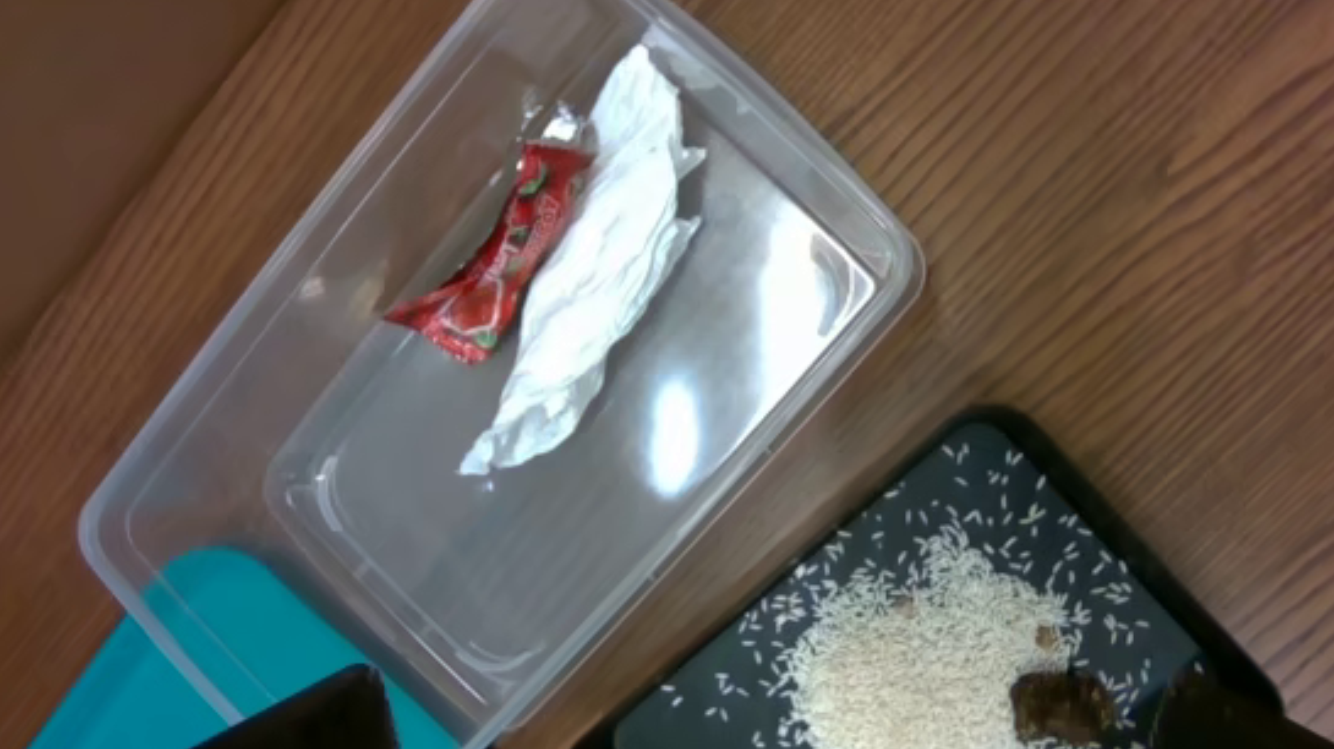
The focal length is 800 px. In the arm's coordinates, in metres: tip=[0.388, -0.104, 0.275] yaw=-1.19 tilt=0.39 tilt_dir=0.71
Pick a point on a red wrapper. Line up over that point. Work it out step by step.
Red wrapper: pixel (463, 314)
Spot straight below the gripper: (849, 456)
Error right in the picture ≈ -0.180 m
Error up in the picture ≈ 0.066 m
Picture right, in the arm's axes = (cos(yaw), sin(yaw)) = (cos(-1.19), sin(-1.19)) = (0.372, -0.928)
Picture up, in the arm's axes = (-sin(yaw), cos(yaw)) = (0.928, 0.372)
Move = error right × picture right + error up × picture up = -0.180 × (0.372, -0.928) + 0.066 × (0.928, 0.372) = (-0.006, 0.192) m
Goal = tip + move = (0.388, -0.104) + (-0.006, 0.192) = (0.382, 0.088) m
Length of the move = √((-0.006)² + 0.192²) = 0.192 m
Lined up to begin with (within 0.02 m)? 0.192 ≥ 0.02, so no
